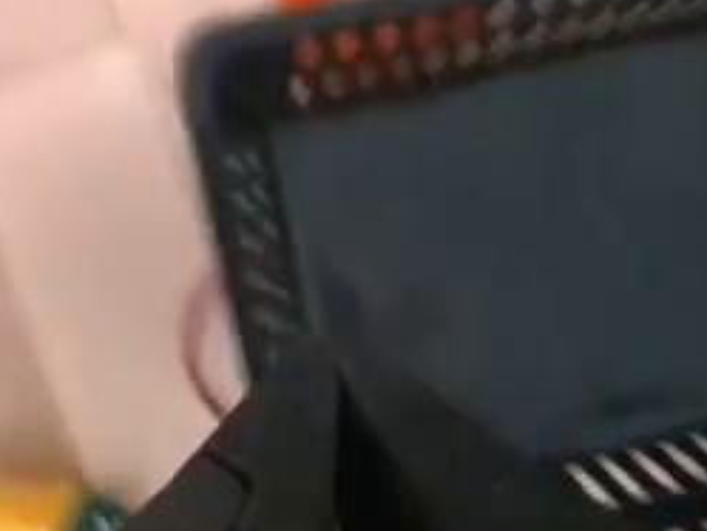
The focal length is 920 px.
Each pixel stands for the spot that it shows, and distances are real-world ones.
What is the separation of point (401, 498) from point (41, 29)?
148 mm

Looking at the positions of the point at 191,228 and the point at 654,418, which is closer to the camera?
the point at 191,228

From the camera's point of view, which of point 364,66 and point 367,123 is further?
point 367,123

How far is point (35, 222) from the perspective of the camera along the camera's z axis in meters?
0.191

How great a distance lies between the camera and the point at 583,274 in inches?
8.29

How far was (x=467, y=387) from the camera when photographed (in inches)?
8.27

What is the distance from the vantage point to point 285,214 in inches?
7.79

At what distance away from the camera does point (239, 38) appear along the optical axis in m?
0.138

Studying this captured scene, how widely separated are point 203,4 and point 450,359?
0.094 metres

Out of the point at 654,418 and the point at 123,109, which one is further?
the point at 654,418

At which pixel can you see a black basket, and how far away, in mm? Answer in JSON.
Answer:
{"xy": [691, 183], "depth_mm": 212}

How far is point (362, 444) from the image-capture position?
0.274ft

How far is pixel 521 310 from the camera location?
0.687 ft

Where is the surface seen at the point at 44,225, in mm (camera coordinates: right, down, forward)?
(-66, -8, 191)

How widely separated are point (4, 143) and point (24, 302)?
34 mm

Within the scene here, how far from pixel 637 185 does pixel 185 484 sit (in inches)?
6.42

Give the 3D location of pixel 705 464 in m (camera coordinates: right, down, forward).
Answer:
(0.074, 0.042, 0.208)

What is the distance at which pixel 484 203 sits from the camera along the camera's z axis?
0.205 m
